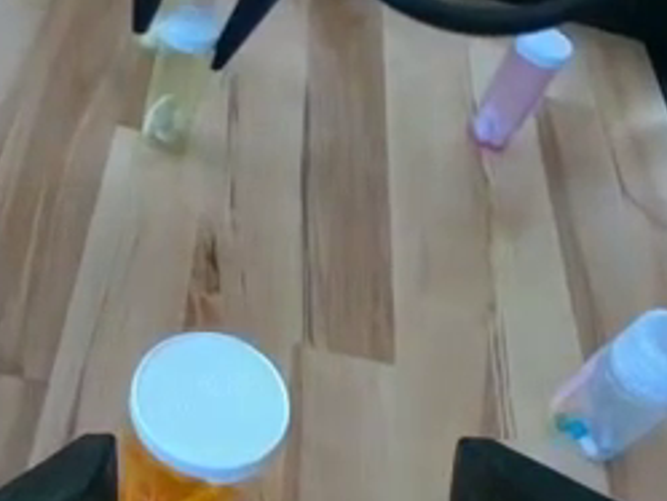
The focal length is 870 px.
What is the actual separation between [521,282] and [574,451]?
0.09 metres

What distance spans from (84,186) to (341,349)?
0.419 ft

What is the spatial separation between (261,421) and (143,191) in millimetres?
163

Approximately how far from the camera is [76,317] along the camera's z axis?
31.6 cm

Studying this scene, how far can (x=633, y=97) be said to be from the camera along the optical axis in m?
0.55

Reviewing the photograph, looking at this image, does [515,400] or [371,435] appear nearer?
[371,435]

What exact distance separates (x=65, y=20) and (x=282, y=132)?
0.12 meters

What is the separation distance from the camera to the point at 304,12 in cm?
50.0

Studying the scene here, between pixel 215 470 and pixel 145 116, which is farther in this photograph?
pixel 145 116

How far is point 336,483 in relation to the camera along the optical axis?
0.31 meters

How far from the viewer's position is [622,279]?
17.05 inches

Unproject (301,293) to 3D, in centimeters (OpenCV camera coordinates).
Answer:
(-1.4, 1.8, 36.2)

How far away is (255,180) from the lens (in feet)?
1.30

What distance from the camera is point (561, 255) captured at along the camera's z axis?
431 mm

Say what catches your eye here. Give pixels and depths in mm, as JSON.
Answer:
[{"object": "orange bottle", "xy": [204, 435], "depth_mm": 229}]

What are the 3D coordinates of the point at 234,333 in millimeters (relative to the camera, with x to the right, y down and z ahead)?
(-39, 33, 336)

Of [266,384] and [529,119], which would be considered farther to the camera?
[529,119]

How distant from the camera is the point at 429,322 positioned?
0.37 metres
